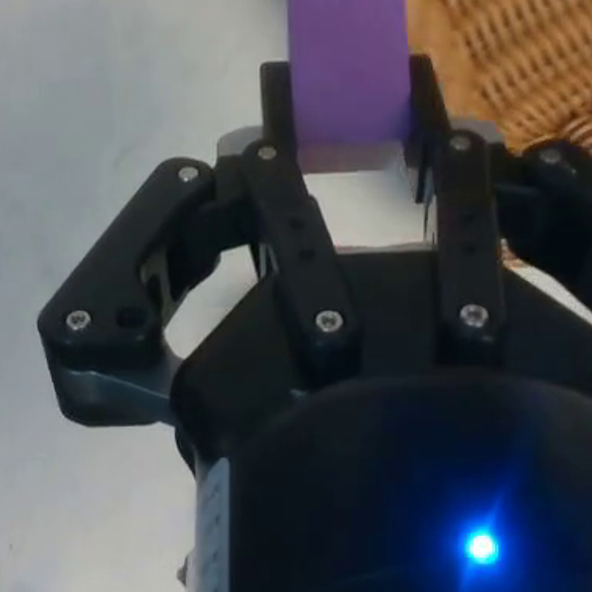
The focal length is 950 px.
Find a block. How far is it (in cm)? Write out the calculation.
Position in the image: (345, 72)
Edges: (291, 77), (410, 69)
Size in pixels = √((410 - 291)² + (77 - 69)²) = 119 px
Real size ≈ 2.5 cm
Depth = focal length · real size / size in pixels = 950 · 2.5 / 119 = 20.0 cm
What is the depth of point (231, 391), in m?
0.13
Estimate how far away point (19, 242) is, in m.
0.45
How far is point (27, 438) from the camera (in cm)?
52.7
